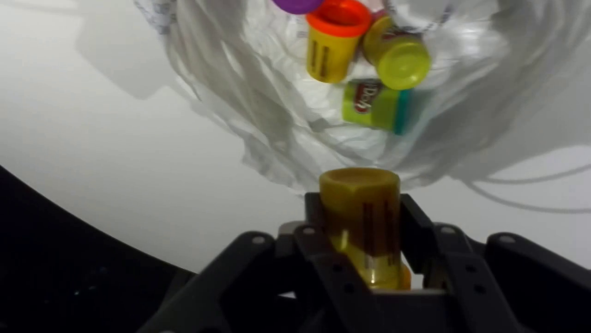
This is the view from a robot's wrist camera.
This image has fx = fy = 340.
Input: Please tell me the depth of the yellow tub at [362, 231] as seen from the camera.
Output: around 142 mm
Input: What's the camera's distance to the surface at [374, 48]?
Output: around 265 mm
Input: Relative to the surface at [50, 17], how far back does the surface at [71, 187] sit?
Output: around 191 mm
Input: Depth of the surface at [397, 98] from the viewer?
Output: around 293 mm
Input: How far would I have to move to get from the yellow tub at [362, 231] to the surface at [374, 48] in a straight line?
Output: around 175 mm
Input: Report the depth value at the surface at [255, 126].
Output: around 285 mm
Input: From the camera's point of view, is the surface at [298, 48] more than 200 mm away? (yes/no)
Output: yes
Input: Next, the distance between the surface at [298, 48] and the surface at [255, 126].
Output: around 84 mm
